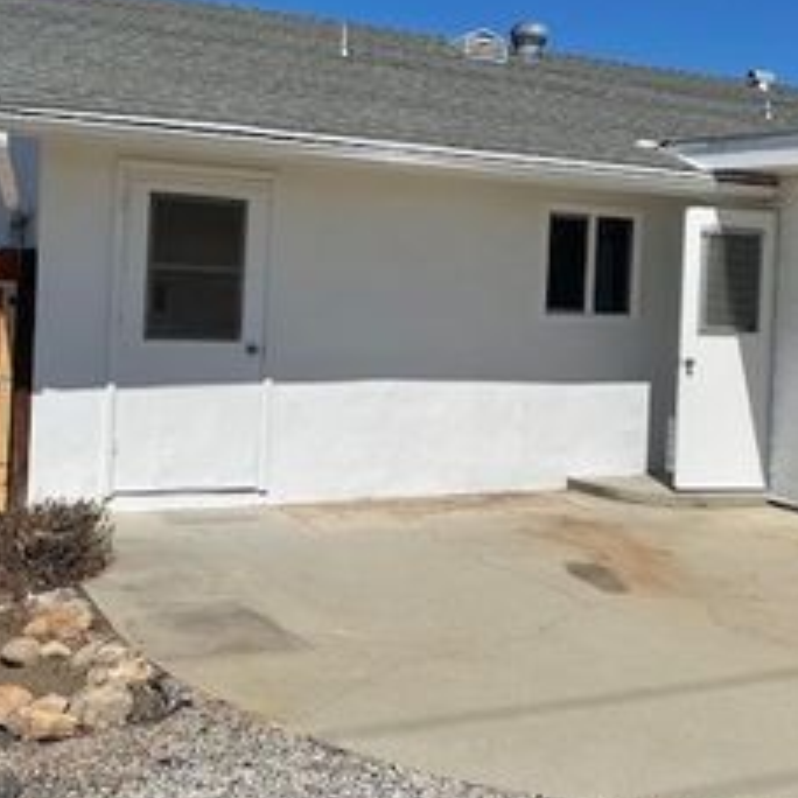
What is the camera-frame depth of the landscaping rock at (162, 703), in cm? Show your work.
Opposite edges: (131, 701), (190, 701)
Real size across the view ≈ 23.4 cm
Size in the image = 190 - 131 = 59 px
Focal length ≈ 1380 px
Distance = focal length · real size / size in the image = 1380 · 23.4 / 59 = 547.3 cm
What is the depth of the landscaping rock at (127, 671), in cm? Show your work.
Opposite edges: (86, 680), (158, 670)
Real size across the view ≈ 30.3 cm
Size in the image = √((158 - 86)² + (680 - 670)²) = 73 px
Distance = focal length · real size / size in the image = 1380 · 30.3 / 73 = 572.8 cm
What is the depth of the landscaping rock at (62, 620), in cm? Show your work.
Opposite edges: (24, 624), (93, 624)
Real size across the view ≈ 32.2 cm
Size in the image = 93 - 24 = 69 px
Distance = focal length · real size / size in the image = 1380 · 32.2 / 69 = 644.0 cm
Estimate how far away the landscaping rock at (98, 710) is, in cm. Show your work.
Opposite edges: (71, 705), (131, 705)
Real size across the view ≈ 23.1 cm
Size in the image = 131 - 71 = 60 px
Distance = focal length · real size / size in the image = 1380 · 23.1 / 60 = 531.3 cm
